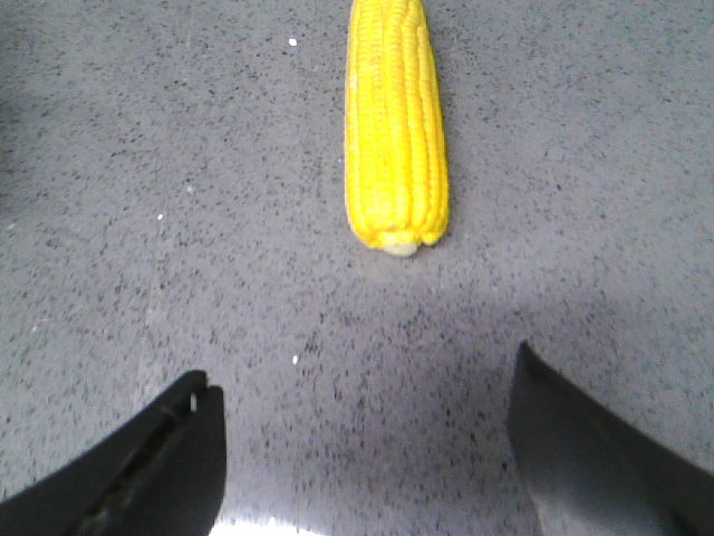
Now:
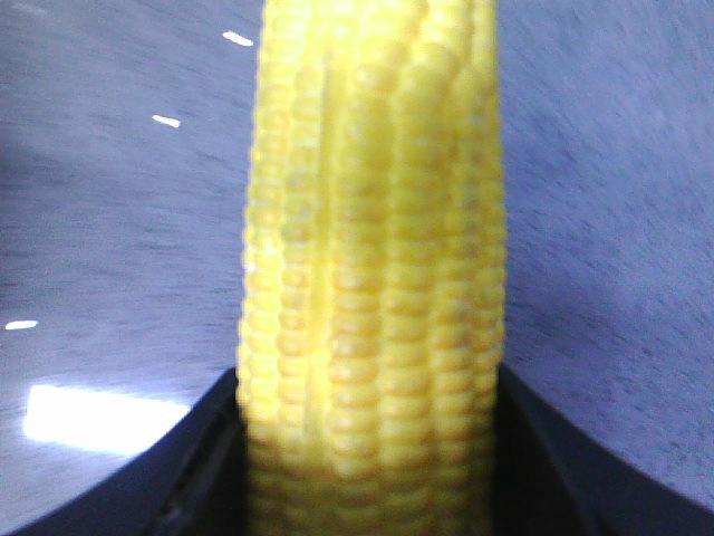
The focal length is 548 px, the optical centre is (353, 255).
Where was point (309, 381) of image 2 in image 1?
moved
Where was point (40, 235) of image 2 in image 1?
[22, 153]
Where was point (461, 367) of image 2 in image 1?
moved
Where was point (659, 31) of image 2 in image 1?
out of view
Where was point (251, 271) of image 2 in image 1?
moved
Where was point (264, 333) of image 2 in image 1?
moved
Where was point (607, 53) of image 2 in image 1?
out of view
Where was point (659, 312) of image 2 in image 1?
[555, 153]
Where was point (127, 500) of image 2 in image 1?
on the gripper
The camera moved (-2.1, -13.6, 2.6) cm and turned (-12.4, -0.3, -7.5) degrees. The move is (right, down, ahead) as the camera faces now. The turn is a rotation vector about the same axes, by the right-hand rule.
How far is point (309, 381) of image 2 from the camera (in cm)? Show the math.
Match in image 1: it moved, so can't triangulate
Depth ~ 8.0 cm
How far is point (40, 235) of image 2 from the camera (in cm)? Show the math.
Match in image 1: (22, 153)
Lens distortion: small
Without the rotation = (22, 153) rotated by (12.4, 0.3, 7.5) degrees = (26, -23)
Shift in y = -23 - 235 = -258 px
Pixels from centre = -23 - 255 = -278 px
Depth = (focal length * move down - pixels from centre * move ahead) / shift = (548 * (-13.6) - (-278) * 2.6) / (-258) = (-7452.8 - (-722.8)) / (-258) = -6730 / (-258) = 26.1 cm
